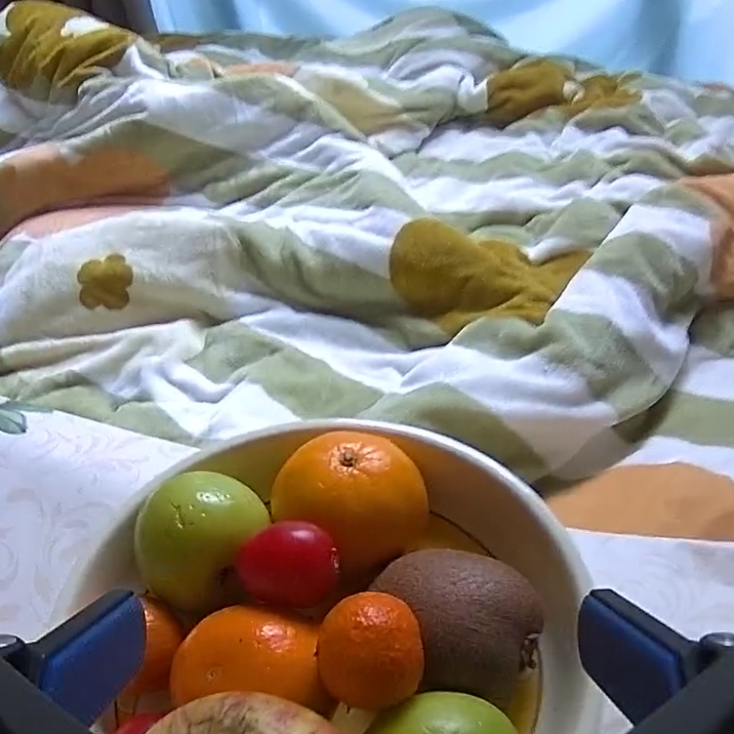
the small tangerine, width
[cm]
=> 3.1cm
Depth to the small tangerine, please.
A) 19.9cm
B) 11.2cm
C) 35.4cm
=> A)
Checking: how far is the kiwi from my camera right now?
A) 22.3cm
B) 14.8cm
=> A)
